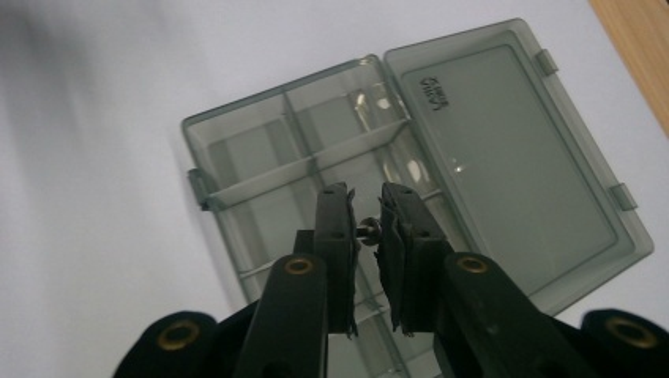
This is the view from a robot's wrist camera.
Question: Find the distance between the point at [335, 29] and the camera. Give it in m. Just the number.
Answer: 0.270

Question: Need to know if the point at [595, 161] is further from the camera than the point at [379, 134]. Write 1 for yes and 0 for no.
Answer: 1

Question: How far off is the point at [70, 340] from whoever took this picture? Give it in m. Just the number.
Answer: 0.213

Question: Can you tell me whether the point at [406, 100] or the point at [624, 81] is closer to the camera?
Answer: point at [406, 100]

